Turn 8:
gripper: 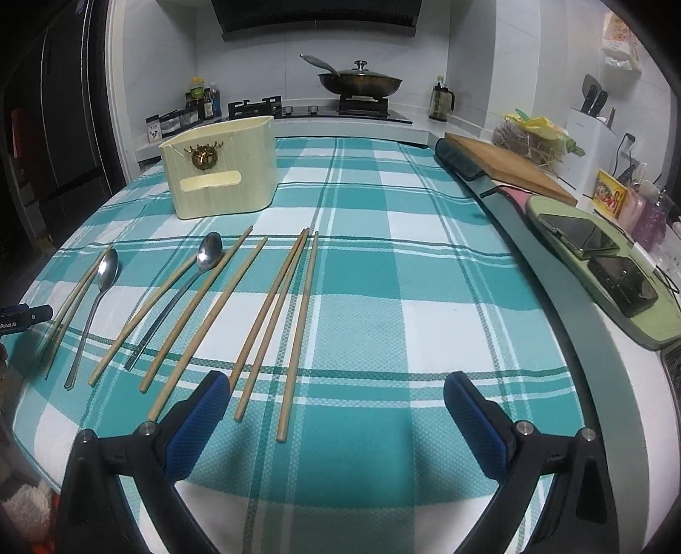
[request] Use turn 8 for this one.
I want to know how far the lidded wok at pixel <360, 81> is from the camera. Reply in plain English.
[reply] About 26.3 inches from the camera.
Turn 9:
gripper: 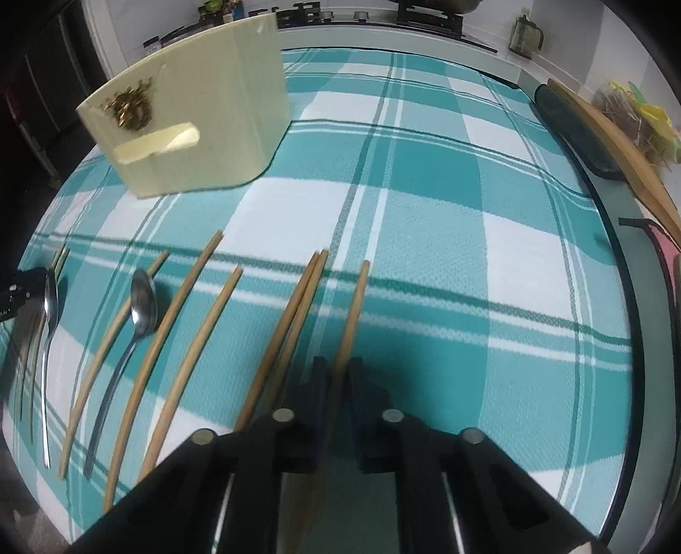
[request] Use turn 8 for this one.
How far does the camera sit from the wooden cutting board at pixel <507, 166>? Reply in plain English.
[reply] 14.0 inches, roughly.
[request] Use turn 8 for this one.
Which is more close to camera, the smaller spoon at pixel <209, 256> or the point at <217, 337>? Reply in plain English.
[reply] That would be the point at <217, 337>.
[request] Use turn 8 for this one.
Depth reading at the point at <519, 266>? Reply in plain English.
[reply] The camera is 10.9 inches from the point at <519, 266>.
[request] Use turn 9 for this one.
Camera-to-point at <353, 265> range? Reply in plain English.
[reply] I'd estimate 5.9 inches.
